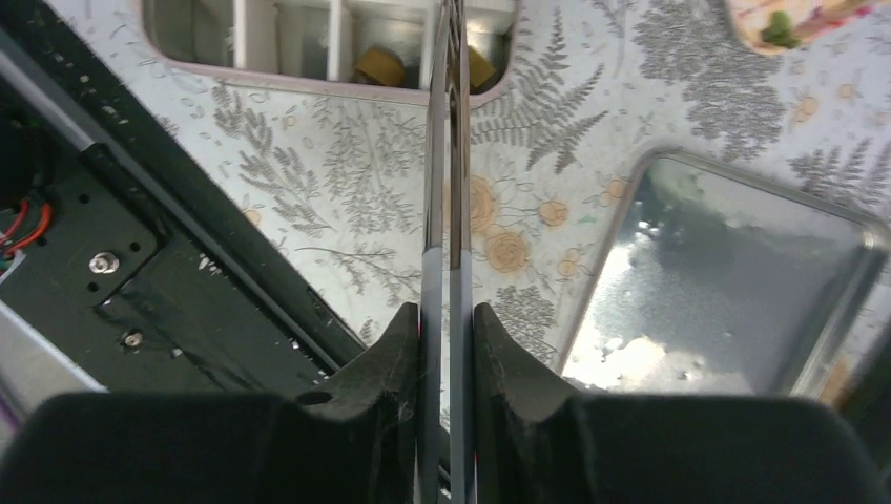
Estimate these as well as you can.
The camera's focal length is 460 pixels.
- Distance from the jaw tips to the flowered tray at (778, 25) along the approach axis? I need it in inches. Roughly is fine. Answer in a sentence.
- The along-axis distance from the fingertips to the flowered tray at (778, 25) works out to 8 inches.
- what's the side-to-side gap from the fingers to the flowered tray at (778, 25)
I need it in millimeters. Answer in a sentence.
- The lateral offset of the flowered tray at (778, 25) from the gripper fingertips is 201 millimeters to the right.
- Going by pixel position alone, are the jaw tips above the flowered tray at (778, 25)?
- No.
